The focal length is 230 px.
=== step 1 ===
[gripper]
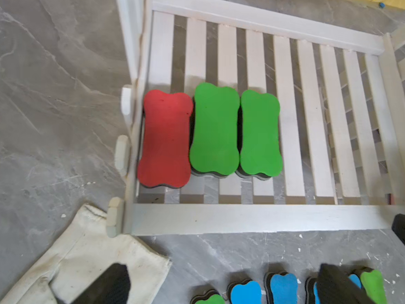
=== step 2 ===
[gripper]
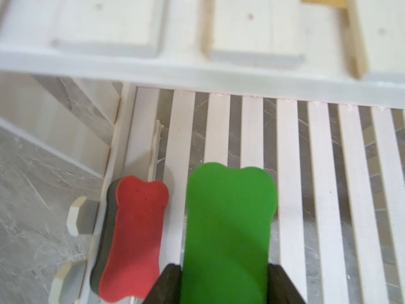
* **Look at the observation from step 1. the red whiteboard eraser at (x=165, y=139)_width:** 33 mm
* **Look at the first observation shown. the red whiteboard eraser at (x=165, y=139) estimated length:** 66 mm
